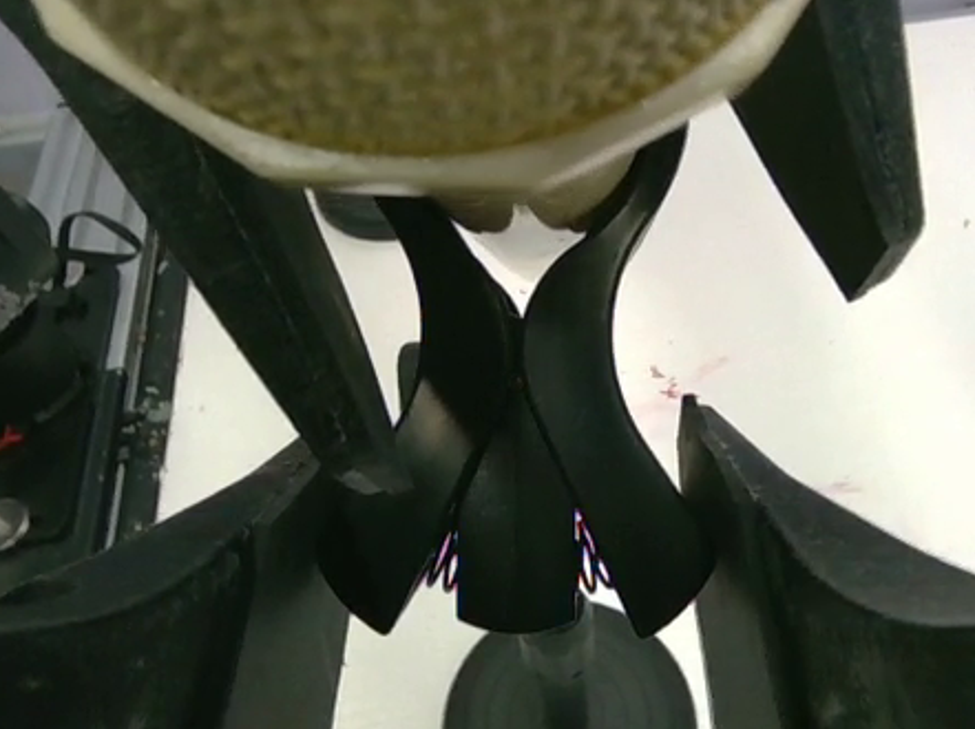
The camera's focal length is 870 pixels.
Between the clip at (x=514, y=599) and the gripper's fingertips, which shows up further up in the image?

the gripper's fingertips

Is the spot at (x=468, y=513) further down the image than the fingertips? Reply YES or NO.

YES

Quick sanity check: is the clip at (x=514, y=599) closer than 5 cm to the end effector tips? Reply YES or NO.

YES

